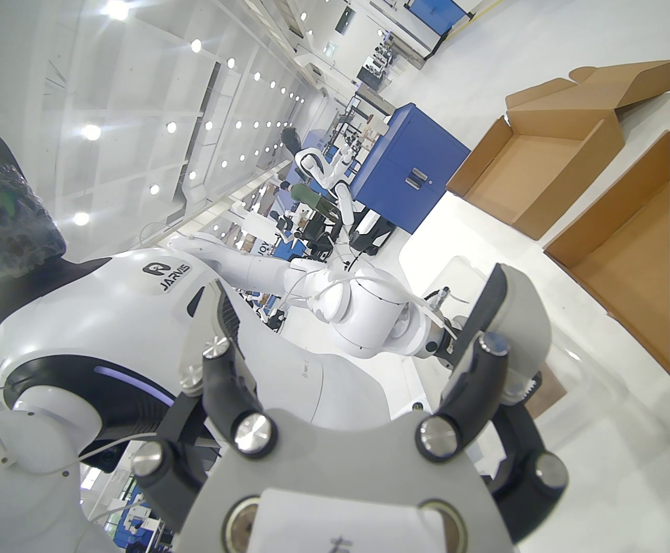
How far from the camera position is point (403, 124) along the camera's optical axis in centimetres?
131.1

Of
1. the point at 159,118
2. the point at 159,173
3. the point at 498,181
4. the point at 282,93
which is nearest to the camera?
the point at 498,181

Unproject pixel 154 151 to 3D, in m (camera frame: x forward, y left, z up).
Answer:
(3.475, 2.782, 1.607)

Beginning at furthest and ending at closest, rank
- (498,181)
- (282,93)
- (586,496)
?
(282,93) > (498,181) > (586,496)

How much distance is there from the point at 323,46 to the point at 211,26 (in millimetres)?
2508

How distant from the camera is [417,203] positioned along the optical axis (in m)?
1.453

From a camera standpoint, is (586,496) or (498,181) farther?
(498,181)

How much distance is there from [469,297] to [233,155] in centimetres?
569.3

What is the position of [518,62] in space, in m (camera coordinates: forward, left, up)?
(2.159, -1.552, 1.785)

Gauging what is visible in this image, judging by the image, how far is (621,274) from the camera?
12.53 inches

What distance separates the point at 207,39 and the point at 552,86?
4.494 m

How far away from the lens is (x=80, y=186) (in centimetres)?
268.1

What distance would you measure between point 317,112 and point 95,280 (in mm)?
6041

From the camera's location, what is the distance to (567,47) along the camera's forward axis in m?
1.693

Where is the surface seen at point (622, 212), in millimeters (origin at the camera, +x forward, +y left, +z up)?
(330, -384, 67)

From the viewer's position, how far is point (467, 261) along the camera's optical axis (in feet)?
1.897

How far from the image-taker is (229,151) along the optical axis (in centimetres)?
490.2

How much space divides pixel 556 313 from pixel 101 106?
4053 mm

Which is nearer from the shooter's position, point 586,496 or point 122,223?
point 586,496

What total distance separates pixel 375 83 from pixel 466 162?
5.544 meters

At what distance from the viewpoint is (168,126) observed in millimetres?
3488

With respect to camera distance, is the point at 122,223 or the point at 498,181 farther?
the point at 122,223

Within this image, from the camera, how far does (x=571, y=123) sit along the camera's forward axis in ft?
1.516
